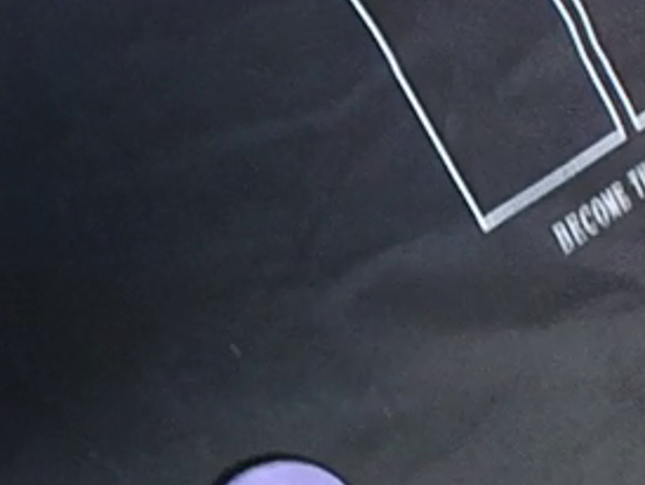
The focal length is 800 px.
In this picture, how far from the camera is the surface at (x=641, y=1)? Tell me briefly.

The surface at (x=641, y=1) sits 27.4 cm from the camera.

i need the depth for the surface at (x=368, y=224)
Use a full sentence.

From the look of it, the surface at (x=368, y=224) is 22.2 cm from the camera.

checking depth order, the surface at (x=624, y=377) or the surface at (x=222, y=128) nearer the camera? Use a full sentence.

Out of the surface at (x=624, y=377) and the surface at (x=222, y=128), closest to the camera is the surface at (x=222, y=128).

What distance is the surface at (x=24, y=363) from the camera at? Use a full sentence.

The distance between the lens and the surface at (x=24, y=363) is 18.5 cm.

